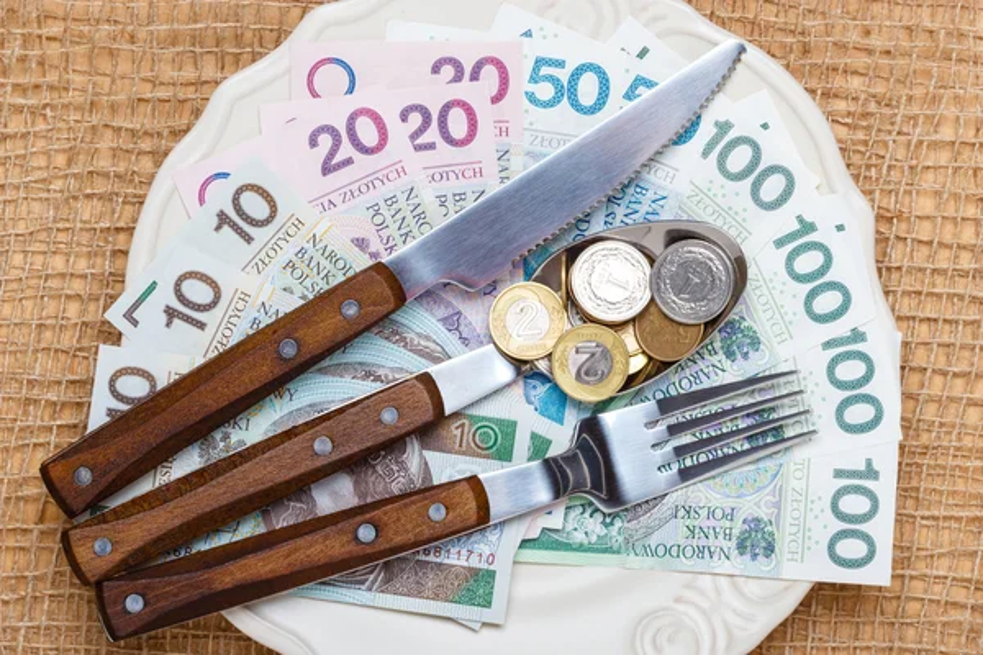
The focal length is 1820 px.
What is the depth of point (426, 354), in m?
0.514
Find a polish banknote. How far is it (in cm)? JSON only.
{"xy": [366, 482], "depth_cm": 51.0}
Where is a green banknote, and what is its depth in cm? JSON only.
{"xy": [749, 523], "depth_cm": 51.1}
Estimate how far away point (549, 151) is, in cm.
52.0
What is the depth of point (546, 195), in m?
0.510
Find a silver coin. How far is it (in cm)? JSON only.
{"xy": [692, 280], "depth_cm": 51.0}
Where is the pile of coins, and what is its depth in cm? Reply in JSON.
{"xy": [615, 315], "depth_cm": 51.0}
